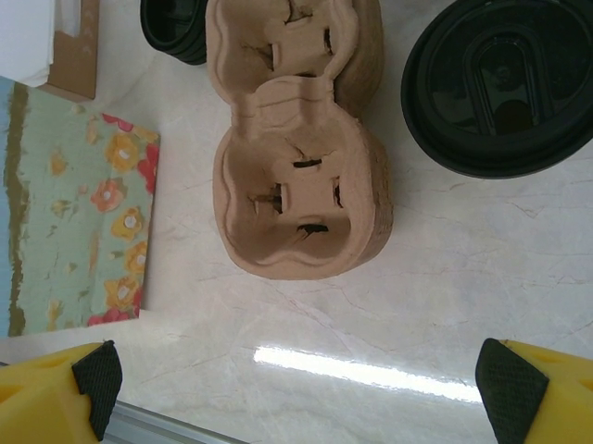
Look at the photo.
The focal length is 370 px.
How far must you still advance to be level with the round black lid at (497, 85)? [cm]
10.0 centimetres
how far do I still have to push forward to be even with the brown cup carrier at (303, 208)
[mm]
169 millimetres
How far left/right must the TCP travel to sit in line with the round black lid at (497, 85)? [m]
Right 0.087 metres
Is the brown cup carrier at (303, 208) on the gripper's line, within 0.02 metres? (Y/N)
N
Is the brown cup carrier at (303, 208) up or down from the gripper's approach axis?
Down
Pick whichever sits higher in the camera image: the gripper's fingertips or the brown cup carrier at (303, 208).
The brown cup carrier at (303, 208)
